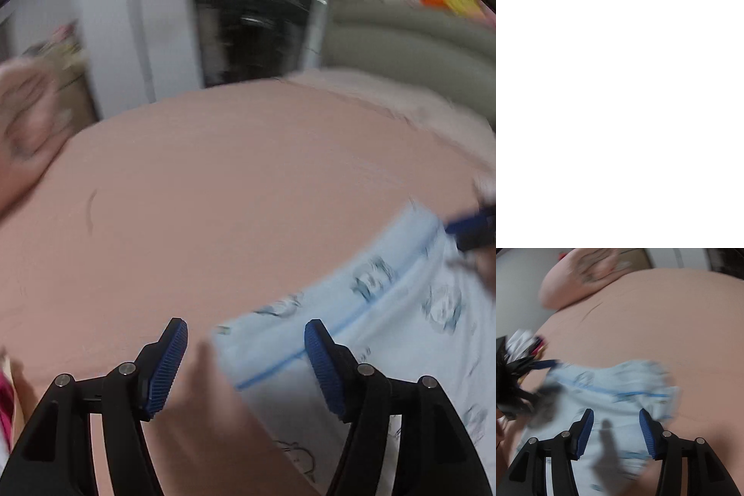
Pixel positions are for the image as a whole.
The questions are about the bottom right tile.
The distance from the camera to pixel column 666, row 412 is 13.9 centimeters.
In this image, the depth of pixel column 629, row 378 is roughly 17.1 centimeters.
Measured from the camera, the closer of pixel column 599, row 403 and pixel column 595, row 447 is pixel column 595, row 447.
